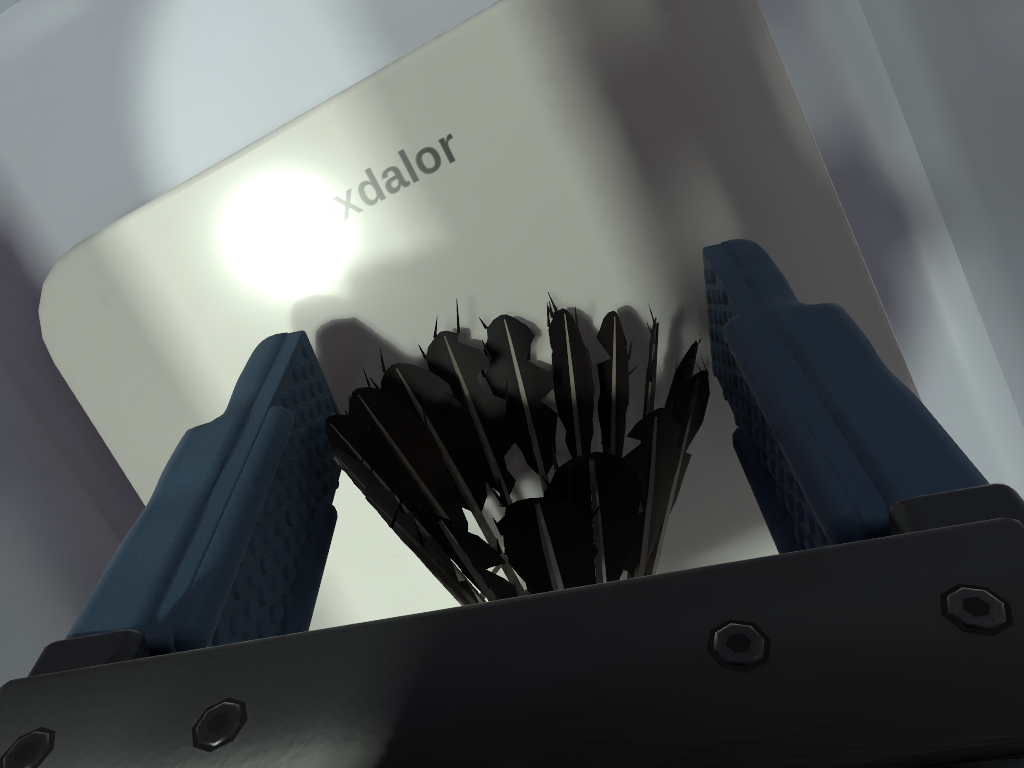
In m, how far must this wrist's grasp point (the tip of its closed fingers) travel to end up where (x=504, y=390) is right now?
0.015

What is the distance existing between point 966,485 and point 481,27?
12.0 centimetres

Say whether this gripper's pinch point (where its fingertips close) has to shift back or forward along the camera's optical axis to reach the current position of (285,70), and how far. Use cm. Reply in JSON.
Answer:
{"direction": "forward", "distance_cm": 1.9}

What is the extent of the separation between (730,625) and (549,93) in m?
0.120

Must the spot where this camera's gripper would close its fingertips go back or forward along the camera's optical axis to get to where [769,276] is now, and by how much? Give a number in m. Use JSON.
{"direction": "back", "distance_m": 0.028}

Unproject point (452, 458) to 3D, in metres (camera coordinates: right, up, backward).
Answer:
(-0.013, -0.016, -0.160)

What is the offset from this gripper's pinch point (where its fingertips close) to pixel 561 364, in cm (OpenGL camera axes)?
(1.0, -0.3, -0.9)

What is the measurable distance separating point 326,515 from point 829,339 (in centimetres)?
8.9

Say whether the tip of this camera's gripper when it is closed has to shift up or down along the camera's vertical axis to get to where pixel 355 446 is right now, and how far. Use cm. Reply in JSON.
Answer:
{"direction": "down", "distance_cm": 1.9}

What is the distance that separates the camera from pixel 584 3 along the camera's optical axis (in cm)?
14.7

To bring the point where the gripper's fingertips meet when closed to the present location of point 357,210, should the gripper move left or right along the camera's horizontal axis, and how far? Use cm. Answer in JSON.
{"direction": "left", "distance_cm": 3.3}

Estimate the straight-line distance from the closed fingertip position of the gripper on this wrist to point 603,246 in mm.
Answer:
29

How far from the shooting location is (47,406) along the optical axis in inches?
7.62

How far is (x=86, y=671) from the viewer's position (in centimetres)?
7.2

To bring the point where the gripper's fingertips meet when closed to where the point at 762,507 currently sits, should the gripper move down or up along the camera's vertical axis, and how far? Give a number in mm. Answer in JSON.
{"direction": "down", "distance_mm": 26}

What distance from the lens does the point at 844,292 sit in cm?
15.7

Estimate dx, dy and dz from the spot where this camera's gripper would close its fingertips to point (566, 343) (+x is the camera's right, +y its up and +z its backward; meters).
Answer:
(0.011, 0.001, -0.006)

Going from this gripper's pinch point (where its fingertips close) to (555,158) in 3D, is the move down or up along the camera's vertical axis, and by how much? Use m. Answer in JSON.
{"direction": "up", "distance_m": 0.039}

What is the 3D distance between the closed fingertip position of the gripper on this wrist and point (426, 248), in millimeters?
29

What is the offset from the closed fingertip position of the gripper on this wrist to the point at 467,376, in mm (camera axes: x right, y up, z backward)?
(-10, -6, -7)
